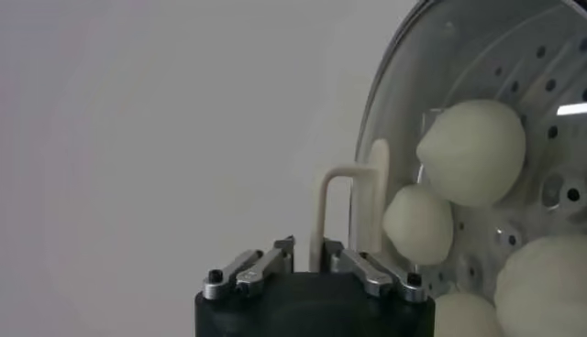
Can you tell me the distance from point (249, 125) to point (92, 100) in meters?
0.251

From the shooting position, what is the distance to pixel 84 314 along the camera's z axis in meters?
0.545

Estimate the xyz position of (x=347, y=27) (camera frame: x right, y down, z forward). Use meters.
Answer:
(0.085, -0.230, 0.487)

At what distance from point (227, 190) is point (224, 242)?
0.323 ft

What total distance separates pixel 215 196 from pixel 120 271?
0.222 m

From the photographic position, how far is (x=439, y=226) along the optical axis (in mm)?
274

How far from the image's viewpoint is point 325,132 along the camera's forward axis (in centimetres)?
52.0

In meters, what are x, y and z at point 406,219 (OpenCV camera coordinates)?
(0.105, 0.046, 0.282)

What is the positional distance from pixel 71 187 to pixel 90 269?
0.151 meters

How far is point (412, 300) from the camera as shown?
0.147 meters

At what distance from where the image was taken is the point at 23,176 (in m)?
0.483

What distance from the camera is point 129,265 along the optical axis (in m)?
0.538

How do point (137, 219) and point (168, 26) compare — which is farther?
point (137, 219)

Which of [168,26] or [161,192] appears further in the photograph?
[161,192]

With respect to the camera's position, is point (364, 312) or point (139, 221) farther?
point (139, 221)

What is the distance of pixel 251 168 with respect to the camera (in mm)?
524

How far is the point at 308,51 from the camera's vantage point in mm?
490
